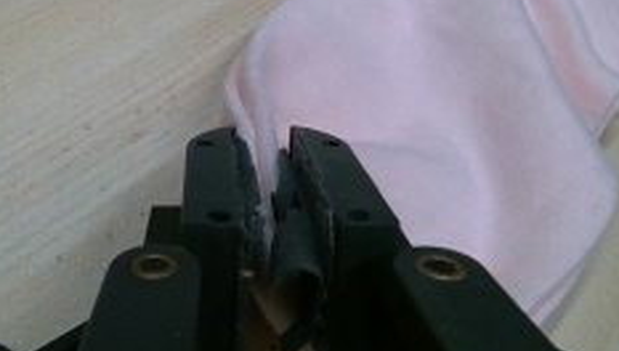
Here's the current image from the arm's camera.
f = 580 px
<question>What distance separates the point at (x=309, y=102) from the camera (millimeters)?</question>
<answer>Roughly 111 mm.</answer>
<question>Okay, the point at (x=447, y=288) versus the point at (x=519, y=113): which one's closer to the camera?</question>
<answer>The point at (x=447, y=288).</answer>
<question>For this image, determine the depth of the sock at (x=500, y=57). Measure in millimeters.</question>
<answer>Roughly 134 mm.</answer>
